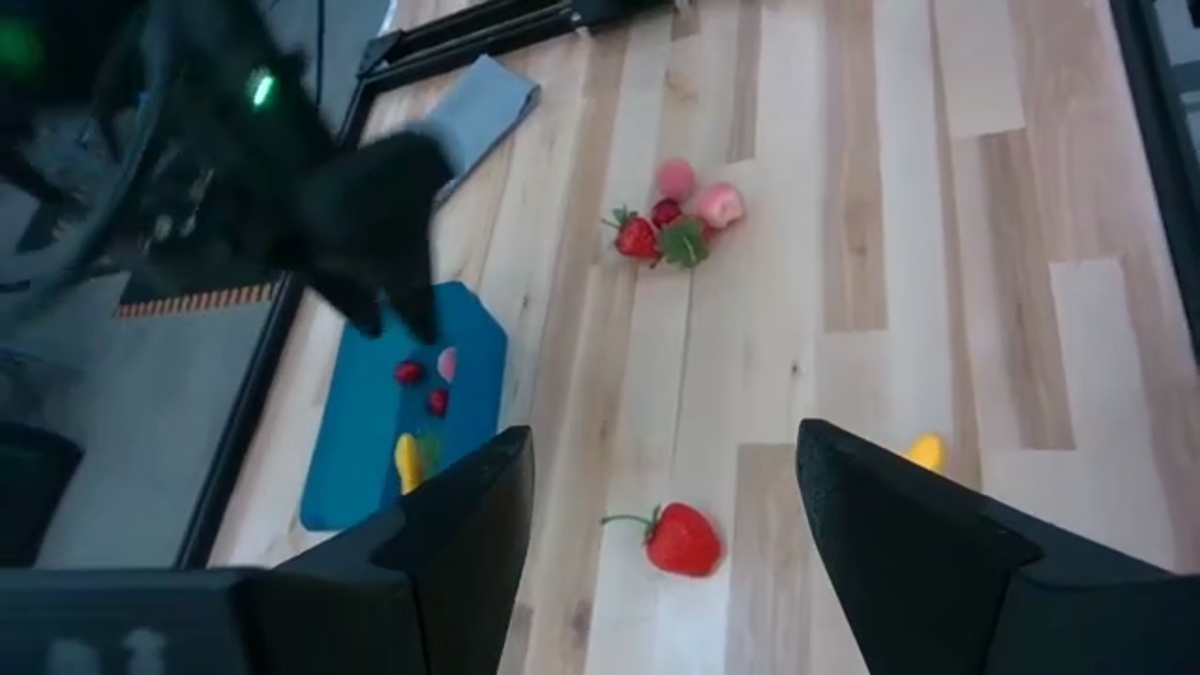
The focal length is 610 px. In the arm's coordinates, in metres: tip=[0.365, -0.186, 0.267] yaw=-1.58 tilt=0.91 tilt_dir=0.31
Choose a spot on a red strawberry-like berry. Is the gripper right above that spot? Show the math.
Red strawberry-like berry: pixel (681, 535)
Spot straight below the gripper: (816, 599)
Gap right in the picture ~ -0.067 m
Gap up in the picture ~ 0.035 m
Picture right, in the arm's axes = (cos(yaw), sin(yaw)) = (cos(-1.58), sin(-1.58)) = (-0.009, -1.000)
Picture up, in the arm's axes = (-sin(yaw), cos(yaw)) = (1.000, -0.009)
Move = gap right * picture right + gap up * picture up = -0.067 * (-0.009, -1.000) + 0.035 * (1.000, -0.009) = (0.036, 0.067) m
New position = tip + move = (0.365, -0.186) + (0.036, 0.067) = (0.401, -0.119) m
Distance to move = sqrt(0.036**2 + 0.067**2) = 0.076 m
Lined up (within 0.02 m)? 0.076 >= 0.02, so no
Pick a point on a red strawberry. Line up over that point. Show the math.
Red strawberry: pixel (409, 372)
Spot straight below the gripper: (816, 599)
Gap right in the picture ~ -0.305 m
Gap up in the picture ~ 0.192 m
Picture right, in the arm's axes = (cos(yaw), sin(yaw)) = (cos(-1.58), sin(-1.58)) = (-0.009, -1.000)
Picture up, in the arm's axes = (-sin(yaw), cos(yaw)) = (1.000, -0.009)
Move = gap right * picture right + gap up * picture up = -0.305 * (-0.009, -1.000) + 0.192 * (1.000, -0.009) = (0.195, 0.303) m
New position = tip + move = (0.365, -0.186) + (0.195, 0.303) = (0.560, 0.117) m
Distance to move = sqrt(0.195**2 + 0.303**2) = 0.360 m
Lined up before the move (within 0.02 m)? 0.360 >= 0.02, so no
